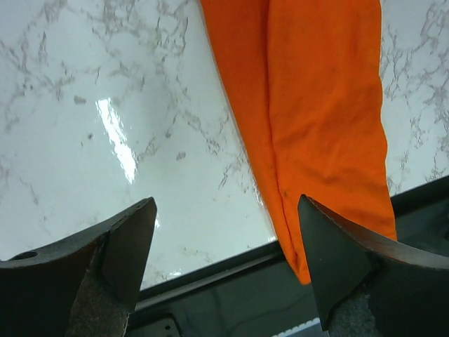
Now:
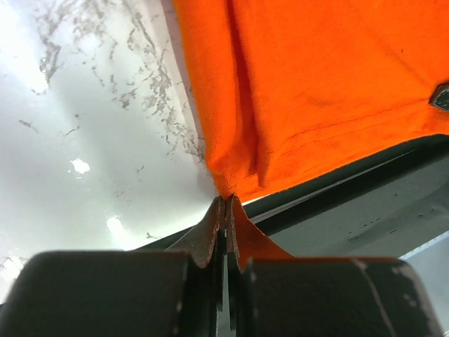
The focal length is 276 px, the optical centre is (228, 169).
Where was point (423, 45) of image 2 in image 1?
[371, 159]
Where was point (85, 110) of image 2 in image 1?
[232, 194]
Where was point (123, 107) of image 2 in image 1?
[244, 192]
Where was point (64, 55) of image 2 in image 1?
[229, 177]
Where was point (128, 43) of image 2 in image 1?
[248, 172]
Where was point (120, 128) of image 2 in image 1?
[242, 200]
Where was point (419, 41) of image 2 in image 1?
[368, 158]
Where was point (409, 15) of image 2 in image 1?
[359, 149]
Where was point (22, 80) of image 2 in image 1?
[216, 186]
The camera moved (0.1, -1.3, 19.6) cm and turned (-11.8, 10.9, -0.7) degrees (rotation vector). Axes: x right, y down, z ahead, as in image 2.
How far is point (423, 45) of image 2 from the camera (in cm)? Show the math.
Same point in image 1: (371, 159)
Lens distortion: small
Corrected for the turn = (371, 159) rotated by (11.8, -10.9, 0.7) degrees = (313, 105)
Shift in x = 313 - 423 = -110 px
Pixels from centre = 313 - 228 = 85 px
Depth = (focal length * move right - pixels from centre * move ahead) / shift = (276 * 0.1 - 85 * 19.6) / (-110) = (27.6 - 1666) / (-110) = -1638.4 / (-110) = 14.9 cm
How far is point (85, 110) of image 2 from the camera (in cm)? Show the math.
Same point in image 1: (232, 194)
Lens distortion: small
Corrected for the turn = (232, 194) rotated by (11.8, -10.9, 0.7) degrees = (179, 136)
Shift in x = 179 - 85 = 94 px
Pixels from centre = 179 - 228 = -49 px
Depth = (focal length * move right - pixels from centre * move ahead) / shift = (276 * 0.1 - (-49) * 19.6) / 94 = (27.6 - (-960.4)) / 94 = 988 / 94 = 10.5 cm
